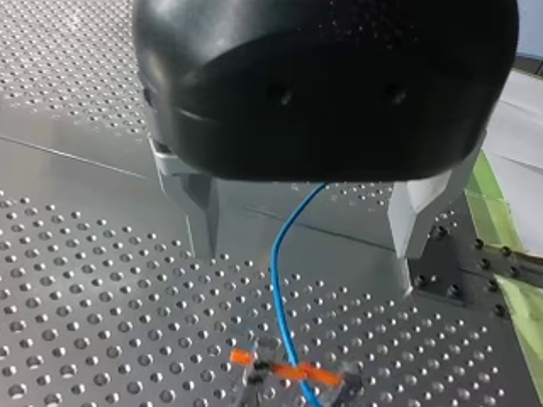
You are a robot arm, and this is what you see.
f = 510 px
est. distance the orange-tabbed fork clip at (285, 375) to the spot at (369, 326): 25.6 cm.
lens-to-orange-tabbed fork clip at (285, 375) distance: 14.8 cm.
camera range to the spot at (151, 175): 46.6 cm.
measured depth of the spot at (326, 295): 40.6 cm.
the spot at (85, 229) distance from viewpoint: 39.7 cm.
